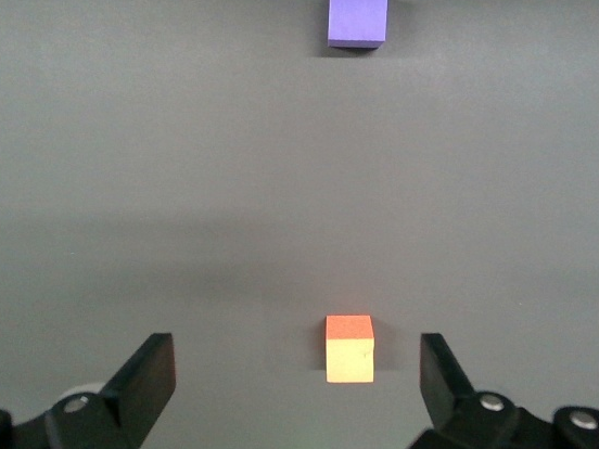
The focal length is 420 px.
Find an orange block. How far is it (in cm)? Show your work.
Location: (348, 333)
Edges: (349, 316), (349, 382)
Size in the image = 382 − 316 = 66 px
Actual size ≈ 8.4 cm
Distance from the camera = focal length × actual size ÷ size in the image = 420 × 8.4 ÷ 66 = 53.5 cm
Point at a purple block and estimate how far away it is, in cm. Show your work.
Location: (358, 8)
Edges: (329, 12), (385, 14)
Size in the image = √((385 − 329)² + (14 − 12)²) = 56 px
Actual size ≈ 6.0 cm
Distance from the camera = focal length × actual size ÷ size in the image = 420 × 6.0 ÷ 56 = 45.0 cm
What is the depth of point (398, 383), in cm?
60.6
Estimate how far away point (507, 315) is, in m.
0.577
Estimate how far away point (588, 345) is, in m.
0.584
